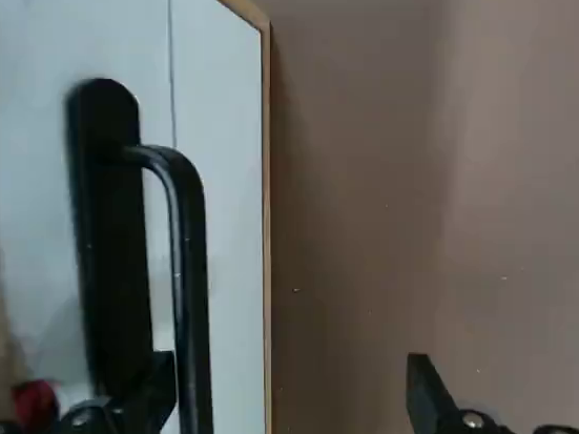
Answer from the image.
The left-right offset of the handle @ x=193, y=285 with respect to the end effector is 3 centimeters to the left.
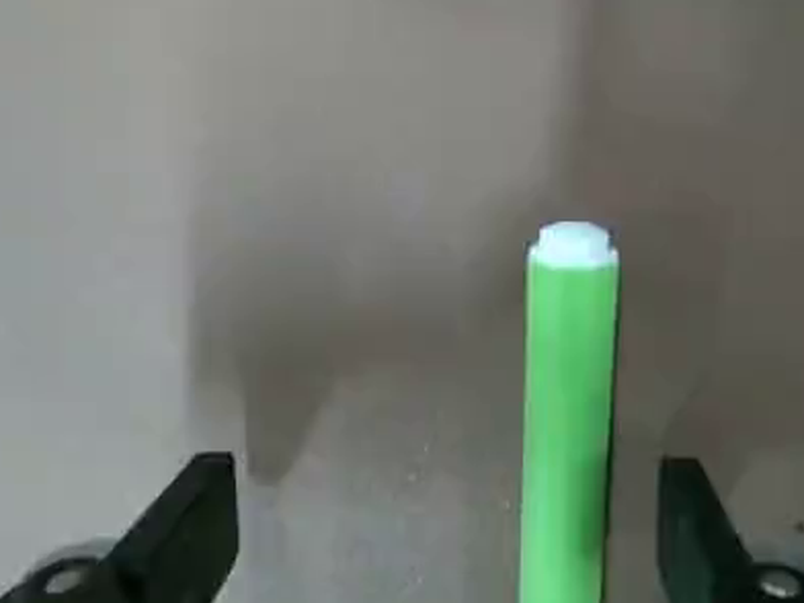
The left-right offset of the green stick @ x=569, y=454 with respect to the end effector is 2 centimeters to the right.
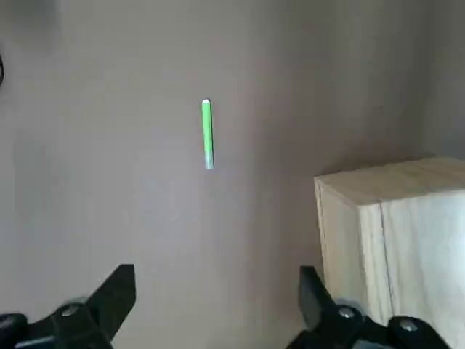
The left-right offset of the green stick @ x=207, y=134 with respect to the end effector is 5 centimeters to the left.
